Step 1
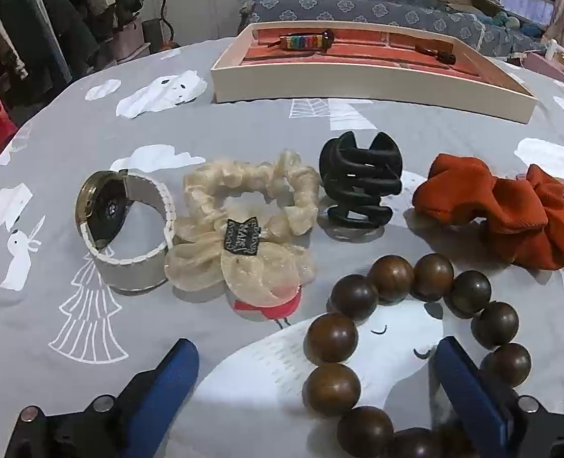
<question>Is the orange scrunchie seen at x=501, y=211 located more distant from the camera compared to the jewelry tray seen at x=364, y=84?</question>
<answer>no</answer>
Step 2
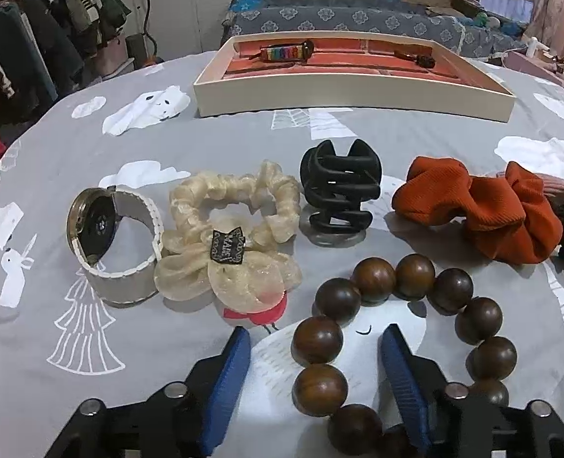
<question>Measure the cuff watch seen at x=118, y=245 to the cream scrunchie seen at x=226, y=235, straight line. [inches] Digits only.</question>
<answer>3.2</answer>
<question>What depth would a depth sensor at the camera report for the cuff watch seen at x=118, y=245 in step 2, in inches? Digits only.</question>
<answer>6.6</answer>
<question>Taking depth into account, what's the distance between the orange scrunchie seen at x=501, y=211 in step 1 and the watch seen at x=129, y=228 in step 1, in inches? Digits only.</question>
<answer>7.7</answer>
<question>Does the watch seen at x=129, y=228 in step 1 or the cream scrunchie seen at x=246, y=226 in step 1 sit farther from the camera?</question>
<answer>watch</answer>
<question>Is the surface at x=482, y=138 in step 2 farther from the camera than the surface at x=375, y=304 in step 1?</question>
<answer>yes</answer>
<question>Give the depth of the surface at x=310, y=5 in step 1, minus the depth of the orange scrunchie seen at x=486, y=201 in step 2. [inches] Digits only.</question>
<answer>42.5</answer>
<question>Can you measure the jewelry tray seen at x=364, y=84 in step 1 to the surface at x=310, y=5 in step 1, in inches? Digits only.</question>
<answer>53.4</answer>
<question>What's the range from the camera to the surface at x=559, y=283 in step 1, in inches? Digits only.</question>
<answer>4.6</answer>
